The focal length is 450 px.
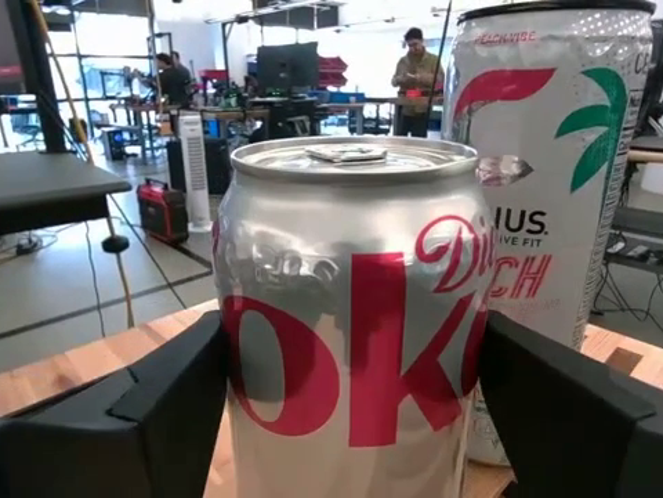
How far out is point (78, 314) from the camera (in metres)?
2.354

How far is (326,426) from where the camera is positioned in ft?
0.303

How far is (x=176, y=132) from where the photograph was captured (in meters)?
3.658

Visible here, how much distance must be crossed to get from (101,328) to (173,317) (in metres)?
1.904

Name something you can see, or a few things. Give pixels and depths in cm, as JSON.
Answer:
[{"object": "tall white can", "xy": [554, 208], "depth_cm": 13.3}]

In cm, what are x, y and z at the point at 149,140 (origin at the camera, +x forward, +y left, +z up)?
(471.2, 193.9, 115.5)

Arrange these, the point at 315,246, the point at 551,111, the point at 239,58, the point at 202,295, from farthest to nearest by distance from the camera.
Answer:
the point at 239,58, the point at 202,295, the point at 551,111, the point at 315,246

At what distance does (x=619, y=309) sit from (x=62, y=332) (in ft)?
9.332

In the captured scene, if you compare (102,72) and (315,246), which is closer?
(315,246)

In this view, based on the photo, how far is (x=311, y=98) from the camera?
452.6 cm

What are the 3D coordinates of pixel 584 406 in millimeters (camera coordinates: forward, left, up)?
(68, -38, -24)

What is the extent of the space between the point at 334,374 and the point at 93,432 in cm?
4.7

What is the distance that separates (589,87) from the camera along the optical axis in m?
0.121

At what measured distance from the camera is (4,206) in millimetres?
652

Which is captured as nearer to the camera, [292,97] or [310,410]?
[310,410]

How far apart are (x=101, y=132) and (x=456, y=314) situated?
5.542 metres

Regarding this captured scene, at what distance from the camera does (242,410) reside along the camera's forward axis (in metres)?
0.102

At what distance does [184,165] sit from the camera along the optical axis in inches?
139.06
